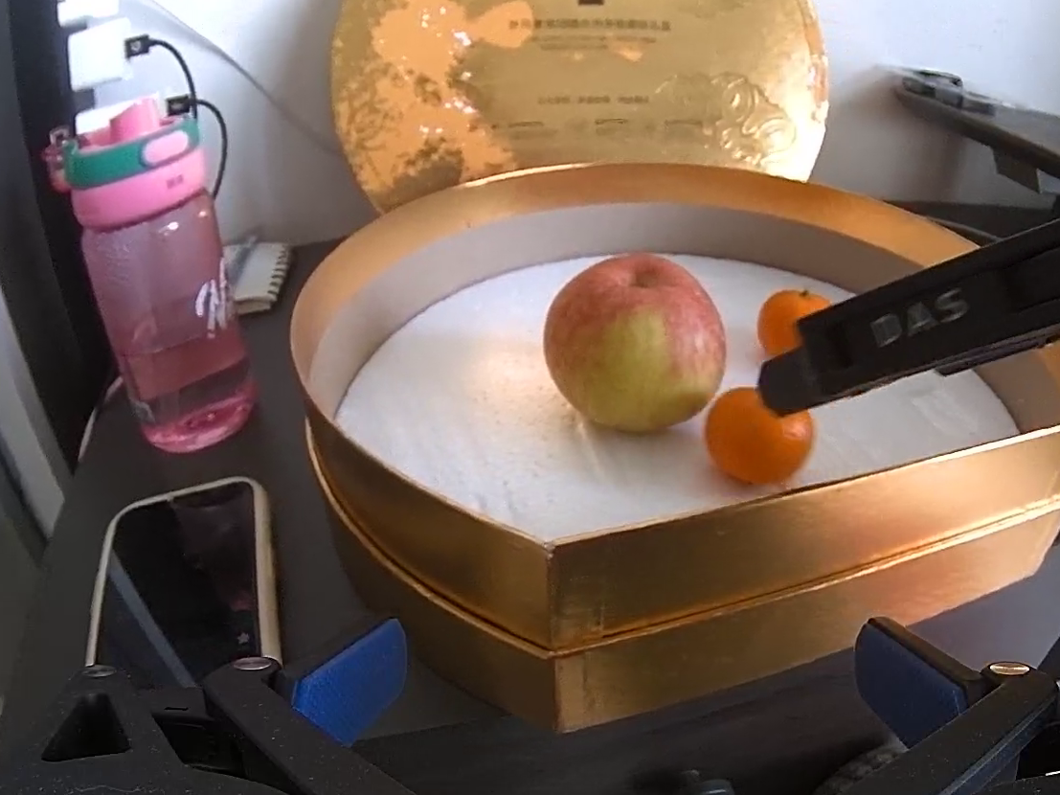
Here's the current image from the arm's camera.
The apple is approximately 7.6 centimeters in width.
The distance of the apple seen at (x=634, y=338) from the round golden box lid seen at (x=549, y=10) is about 29.6 centimeters.
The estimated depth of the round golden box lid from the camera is 41.6 centimeters.
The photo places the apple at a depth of 28.3 centimeters.
